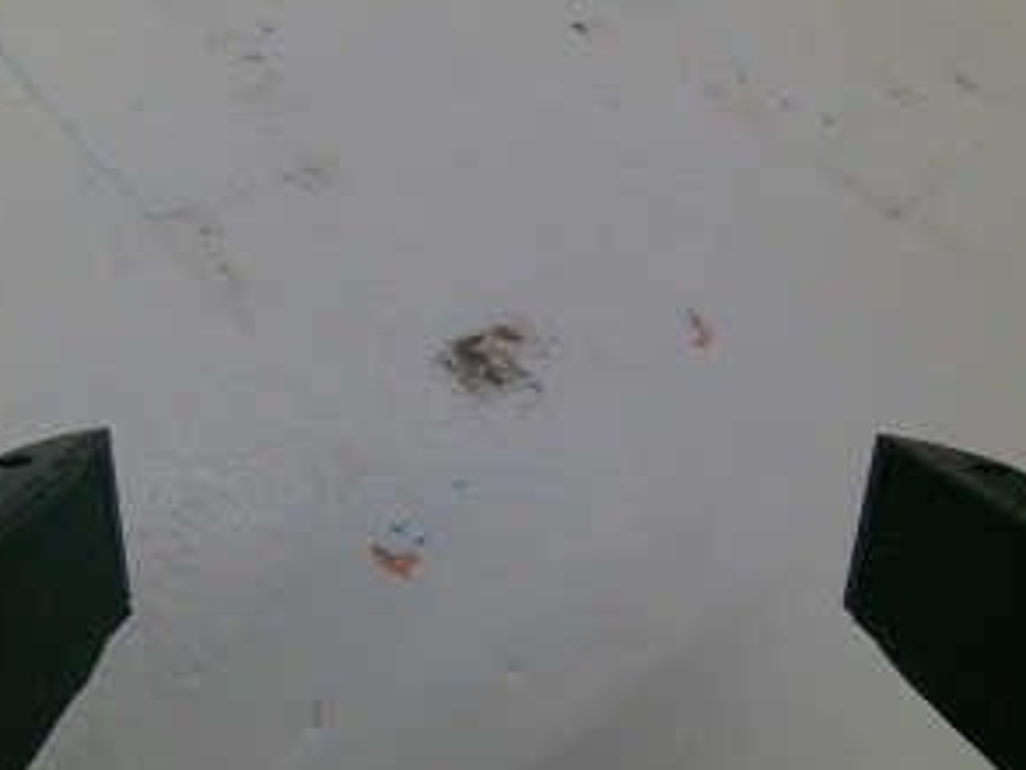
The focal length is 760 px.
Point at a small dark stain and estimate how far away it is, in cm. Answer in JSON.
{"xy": [484, 358], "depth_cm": 17.2}
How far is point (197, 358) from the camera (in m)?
0.161
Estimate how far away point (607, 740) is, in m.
0.129
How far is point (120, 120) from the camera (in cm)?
20.3
